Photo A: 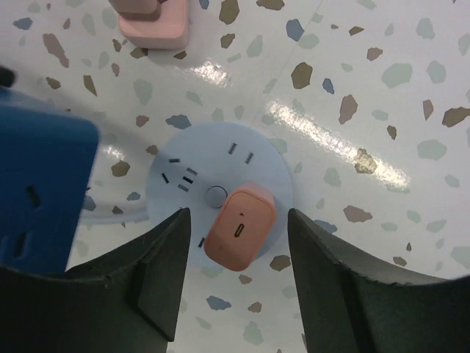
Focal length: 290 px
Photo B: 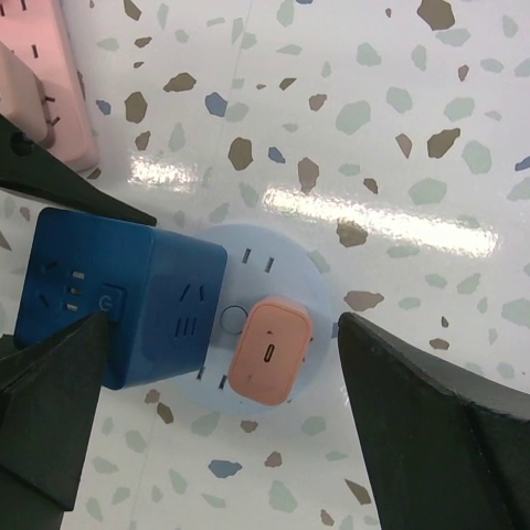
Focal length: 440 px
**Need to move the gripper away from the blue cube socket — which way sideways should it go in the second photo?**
right

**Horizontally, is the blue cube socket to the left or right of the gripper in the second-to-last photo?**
left

